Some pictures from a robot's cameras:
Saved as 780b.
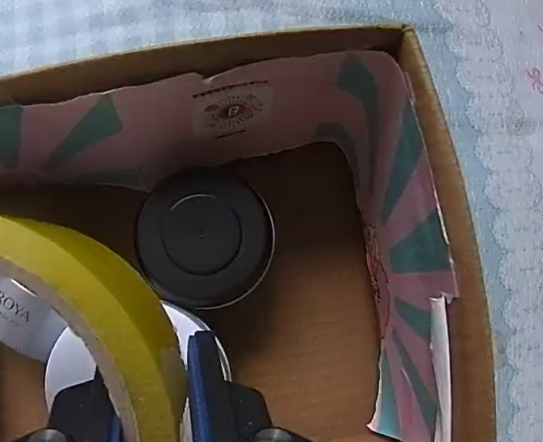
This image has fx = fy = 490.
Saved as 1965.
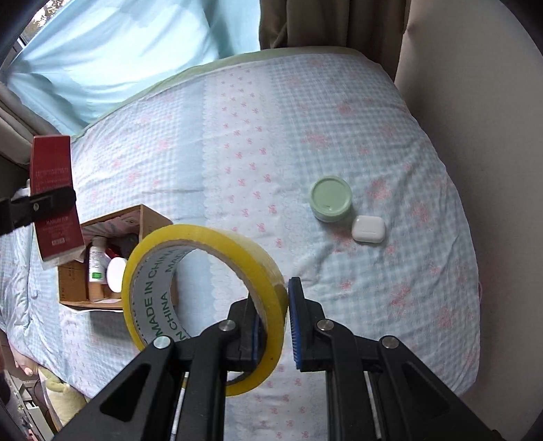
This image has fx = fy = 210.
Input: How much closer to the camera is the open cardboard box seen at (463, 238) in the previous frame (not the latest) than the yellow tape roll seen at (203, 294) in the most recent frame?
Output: 21 cm
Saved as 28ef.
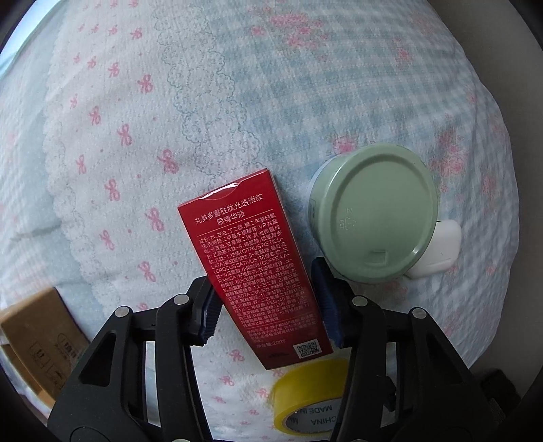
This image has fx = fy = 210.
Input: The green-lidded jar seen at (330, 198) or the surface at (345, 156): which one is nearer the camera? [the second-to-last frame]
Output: The green-lidded jar seen at (330, 198)
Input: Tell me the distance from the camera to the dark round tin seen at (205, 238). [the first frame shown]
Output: 18 cm
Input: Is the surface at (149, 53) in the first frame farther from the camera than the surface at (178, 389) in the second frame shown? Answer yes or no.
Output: Yes
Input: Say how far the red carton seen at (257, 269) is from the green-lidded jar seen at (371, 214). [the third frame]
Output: 6 cm
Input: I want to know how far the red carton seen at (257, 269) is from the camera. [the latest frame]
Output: 9 cm
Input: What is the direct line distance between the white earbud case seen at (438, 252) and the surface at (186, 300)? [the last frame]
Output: 17 cm
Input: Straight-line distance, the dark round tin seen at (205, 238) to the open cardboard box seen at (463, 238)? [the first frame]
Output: 9 cm
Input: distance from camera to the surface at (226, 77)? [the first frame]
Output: 15 cm
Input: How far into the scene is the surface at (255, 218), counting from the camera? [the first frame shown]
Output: 18 cm
